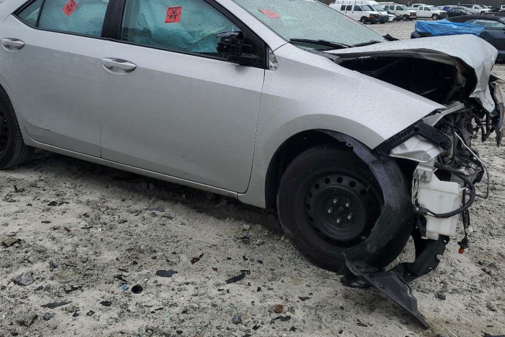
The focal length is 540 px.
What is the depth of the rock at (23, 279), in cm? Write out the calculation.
Edges: (11, 280), (33, 276)
True span ≈ 12.1 cm
Apparent span = sqrt((33 - 11)^2 + (280 - 276)^2) = 22 px
Distance from the camera = focal length * true span / apparent span = 540 * 12.1 / 22 = 297.0 cm
